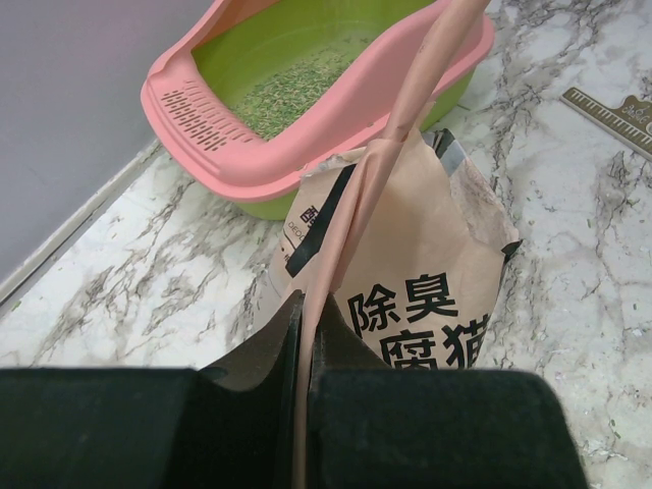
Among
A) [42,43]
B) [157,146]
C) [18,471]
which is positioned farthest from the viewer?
[157,146]

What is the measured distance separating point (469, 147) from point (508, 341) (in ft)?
0.732

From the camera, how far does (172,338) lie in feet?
1.266

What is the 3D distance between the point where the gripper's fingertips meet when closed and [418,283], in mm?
51

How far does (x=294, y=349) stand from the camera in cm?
9.0

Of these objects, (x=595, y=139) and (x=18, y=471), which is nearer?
(x=18, y=471)

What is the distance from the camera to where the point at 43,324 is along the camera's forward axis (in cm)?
41.8

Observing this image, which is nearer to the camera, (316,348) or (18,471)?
(18,471)

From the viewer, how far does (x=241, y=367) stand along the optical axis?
0.255 ft

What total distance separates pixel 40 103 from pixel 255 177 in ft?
0.887

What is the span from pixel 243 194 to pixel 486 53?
0.284 m

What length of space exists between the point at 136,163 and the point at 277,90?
0.701 feet

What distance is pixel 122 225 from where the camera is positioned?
1.545 ft

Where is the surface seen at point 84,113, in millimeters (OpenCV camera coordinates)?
(-288, -160, 463)

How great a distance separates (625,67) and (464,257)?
1.563 ft

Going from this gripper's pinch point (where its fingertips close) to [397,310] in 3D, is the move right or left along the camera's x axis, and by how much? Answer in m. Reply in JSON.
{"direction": "right", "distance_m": 0.037}

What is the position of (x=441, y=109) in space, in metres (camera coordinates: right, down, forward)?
(0.126, -0.158, 0.448)

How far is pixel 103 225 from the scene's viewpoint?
1.562 ft

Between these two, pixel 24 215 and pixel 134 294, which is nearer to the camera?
pixel 134 294

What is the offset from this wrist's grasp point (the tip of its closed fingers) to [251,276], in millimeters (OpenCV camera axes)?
(-73, 9, 258)

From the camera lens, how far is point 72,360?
391 mm

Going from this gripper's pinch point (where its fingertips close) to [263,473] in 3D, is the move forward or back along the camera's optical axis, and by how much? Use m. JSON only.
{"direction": "back", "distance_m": 0.089}

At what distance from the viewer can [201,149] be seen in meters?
0.376

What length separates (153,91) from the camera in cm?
43.5

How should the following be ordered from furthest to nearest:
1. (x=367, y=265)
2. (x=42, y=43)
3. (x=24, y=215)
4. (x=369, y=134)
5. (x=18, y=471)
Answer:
(x=24, y=215)
(x=42, y=43)
(x=369, y=134)
(x=367, y=265)
(x=18, y=471)

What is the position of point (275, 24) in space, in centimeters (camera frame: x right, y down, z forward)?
(-7.3, -30.4, 53.5)

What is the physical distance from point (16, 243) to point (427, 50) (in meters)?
0.525
